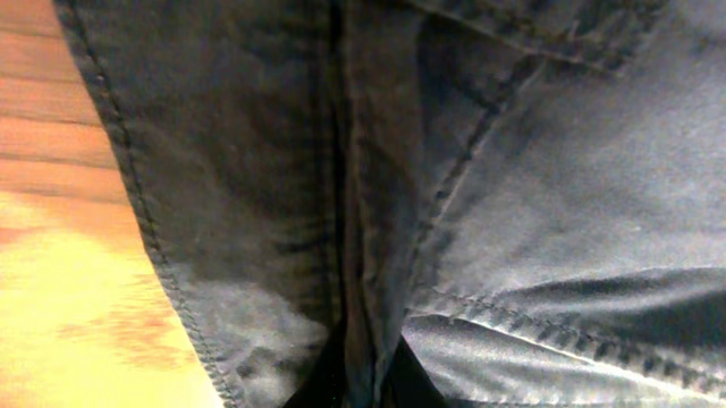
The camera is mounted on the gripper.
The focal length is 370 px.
How far away from the viewer does pixel (543,17) sit, in inches? Number only.
=> 2.6
i need the depth for pixel (697,47)
In inches, please. Number only.
=> 2.9
Using depth, how far is pixel (543,17) from pixel (697,47), in inches? Number only.
=> 1.4
I'd like the distance from the camera to pixel (11,273). In inches, please. Number only.
=> 3.1
